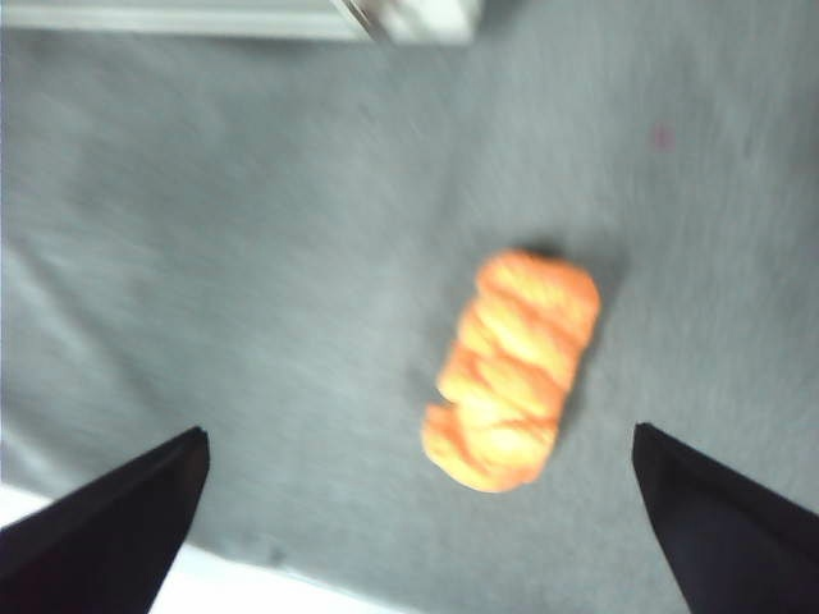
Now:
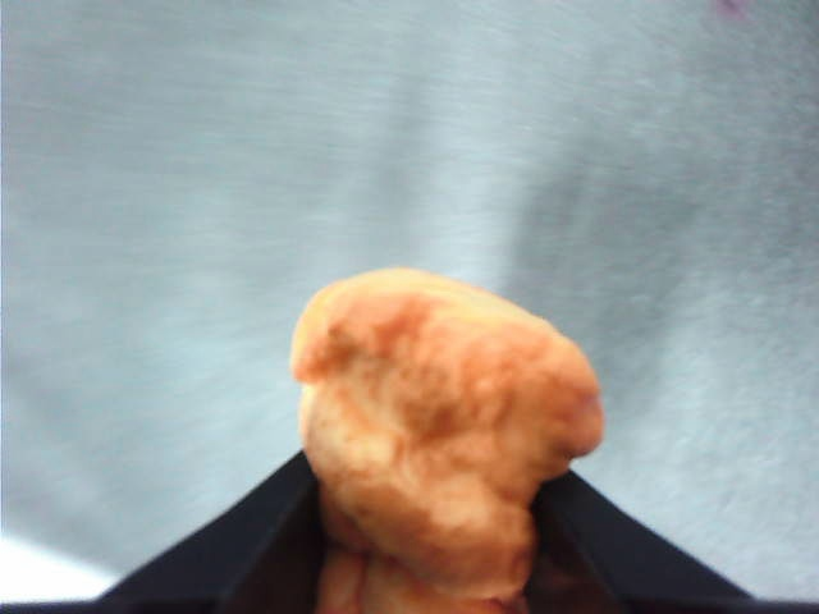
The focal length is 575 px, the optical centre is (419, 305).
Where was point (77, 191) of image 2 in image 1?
[191, 249]
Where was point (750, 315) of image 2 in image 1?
[679, 338]
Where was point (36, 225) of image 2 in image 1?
[157, 273]
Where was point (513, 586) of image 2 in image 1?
moved
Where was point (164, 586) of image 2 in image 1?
on the gripper
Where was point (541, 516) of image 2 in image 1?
on the gripper
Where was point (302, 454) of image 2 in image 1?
on the gripper
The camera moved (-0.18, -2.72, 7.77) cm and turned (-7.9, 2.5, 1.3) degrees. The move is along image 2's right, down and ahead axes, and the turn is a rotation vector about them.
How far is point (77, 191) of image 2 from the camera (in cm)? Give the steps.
Match in image 1: (191, 249)
Lens distortion: small
Without the rotation = (191, 249) rotated by (7.9, -2.5, -1.3) degrees = (154, 171)
Parallax in x = 154 - 77 = 77 px
Pixels from centre = 154 - 419 = -265 px
Depth = (focal length × move right - pixels from centre × move ahead) / parallax = (575 × (-0.18) - (-265) × 7.77) / 77 = (-103.5 - (-2059.05)) / 77 = 1955.55 / 77 = 25.4 cm
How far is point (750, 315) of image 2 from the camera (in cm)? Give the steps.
Match in image 1: (679, 338)
Lens distortion: small
Without the rotation = (679, 338) rotated by (7.9, -2.5, -1.3) degrees = (650, 253)
Parallax in x = 650 - 750 = -100 px
Pixels from centre = 650 - 419 = 231 px
Depth = (focal length × move right - pixels from centre × move ahead) / parallax = (575 × (-0.18) - 231 × 7.77) / (-100) = (-103.5 - 1794.87) / (-100) = -1898.37 / (-100) = 19.0 cm
